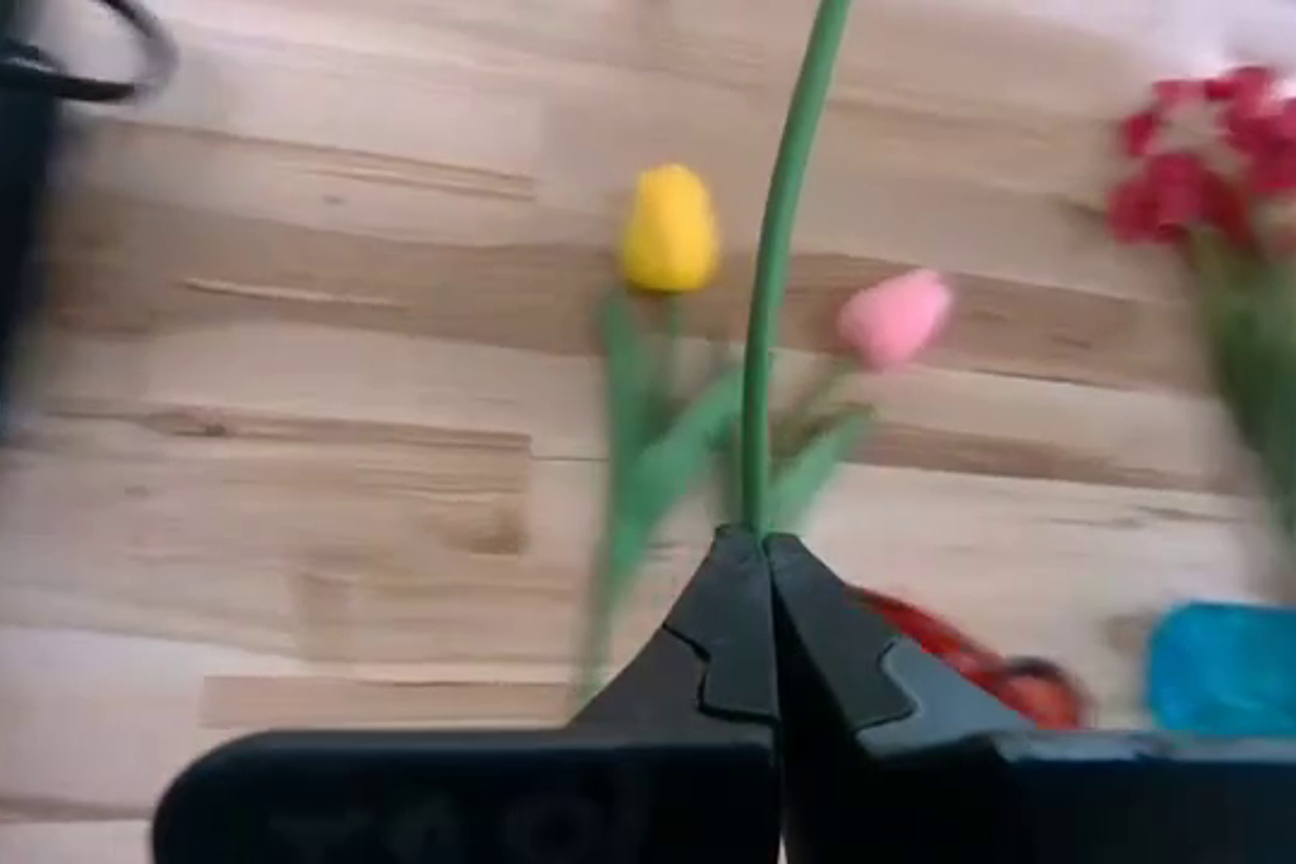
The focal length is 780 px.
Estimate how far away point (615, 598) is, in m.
0.286
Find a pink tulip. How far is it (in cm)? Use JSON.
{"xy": [894, 315], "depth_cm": 29.6}
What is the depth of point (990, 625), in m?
0.320
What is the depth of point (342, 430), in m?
0.271
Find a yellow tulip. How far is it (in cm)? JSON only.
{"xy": [670, 231], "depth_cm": 27.5}
